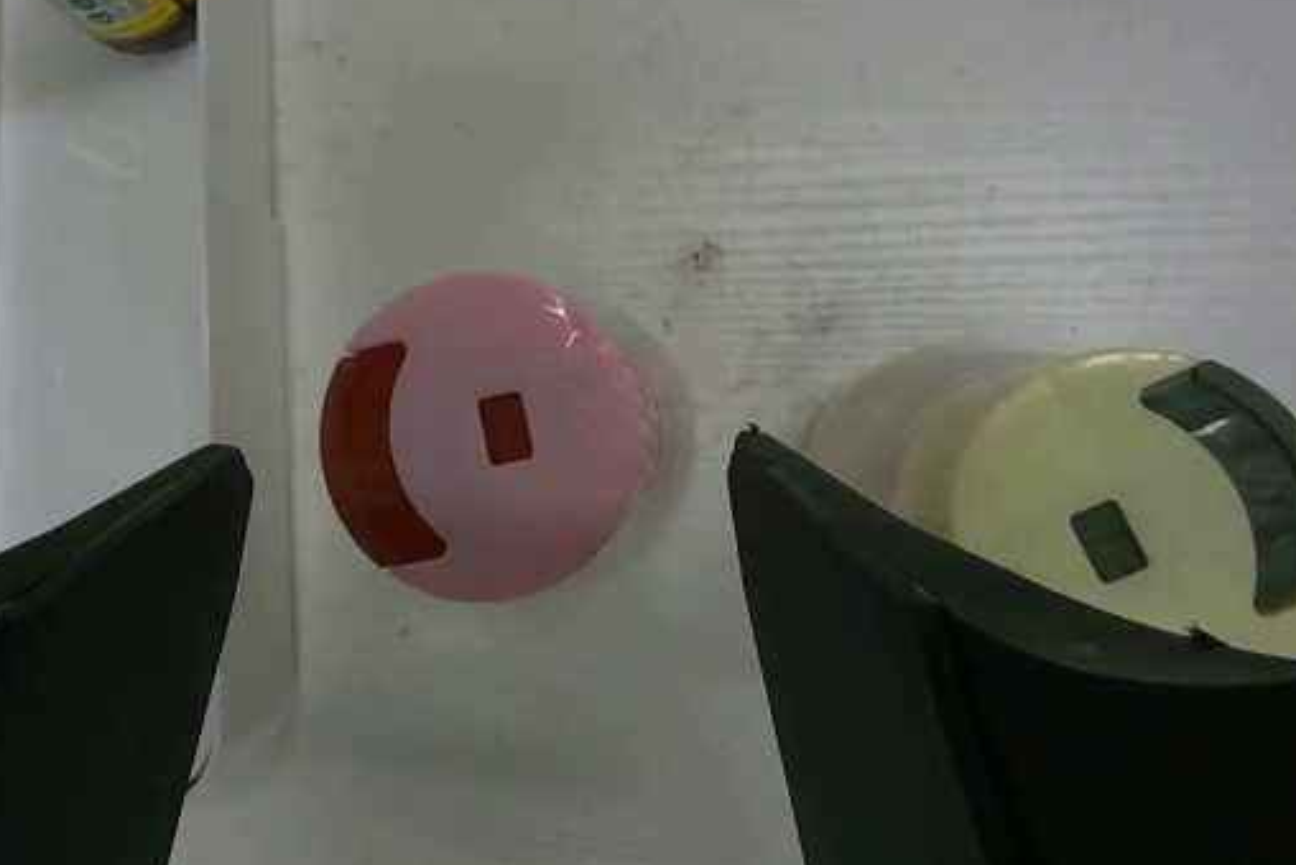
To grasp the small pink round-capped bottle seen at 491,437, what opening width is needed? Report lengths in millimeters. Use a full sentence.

To fit around the small pink round-capped bottle seen at 491,437, the fingers should spread 47 millimeters.

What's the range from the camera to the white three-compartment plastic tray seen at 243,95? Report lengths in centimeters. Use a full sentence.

The camera is separated from the white three-compartment plastic tray seen at 243,95 by 24.9 centimeters.

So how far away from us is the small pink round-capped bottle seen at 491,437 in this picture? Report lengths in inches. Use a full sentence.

The small pink round-capped bottle seen at 491,437 is at a depth of 5.6 inches.

